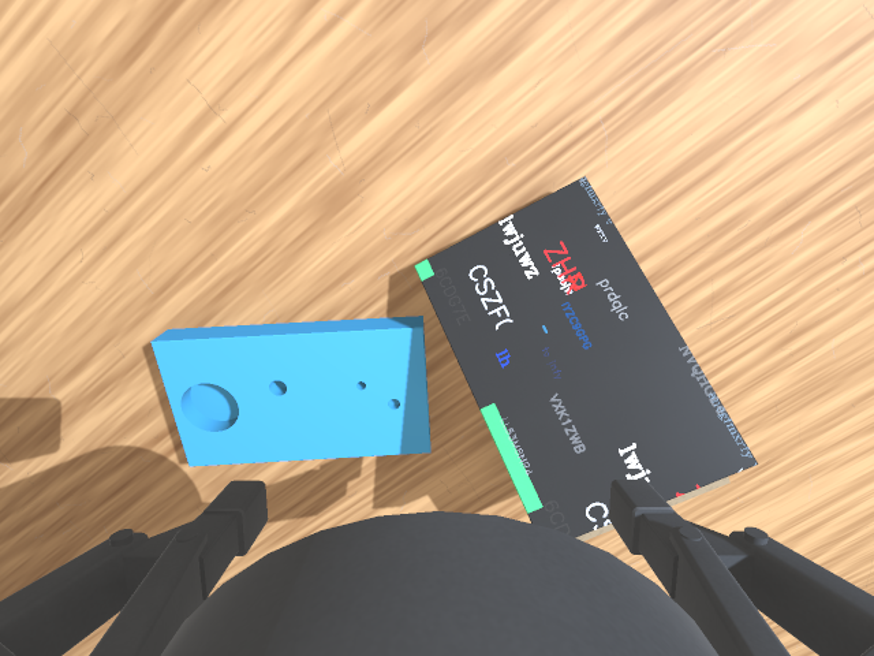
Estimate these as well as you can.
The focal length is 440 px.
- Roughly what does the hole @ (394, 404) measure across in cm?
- about 0.6 centimeters
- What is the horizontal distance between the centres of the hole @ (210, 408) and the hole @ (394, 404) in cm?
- about 9.3 centimeters
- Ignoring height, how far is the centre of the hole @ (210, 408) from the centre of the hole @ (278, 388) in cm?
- about 3.7 centimeters
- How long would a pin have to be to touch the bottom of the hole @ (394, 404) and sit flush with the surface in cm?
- about 0.4 centimeters
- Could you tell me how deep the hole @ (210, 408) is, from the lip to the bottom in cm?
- about 1.0 centimeters
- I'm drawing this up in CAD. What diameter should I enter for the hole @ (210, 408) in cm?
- about 2.9 centimeters
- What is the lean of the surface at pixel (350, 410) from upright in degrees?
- about 90 degrees
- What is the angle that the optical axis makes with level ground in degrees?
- about 68 degrees
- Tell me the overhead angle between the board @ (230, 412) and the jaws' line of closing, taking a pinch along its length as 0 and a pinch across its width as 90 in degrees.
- about 2 degrees
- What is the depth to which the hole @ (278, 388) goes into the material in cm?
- about 0.8 centimeters
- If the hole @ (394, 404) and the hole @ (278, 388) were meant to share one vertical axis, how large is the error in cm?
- about 5.9 centimeters
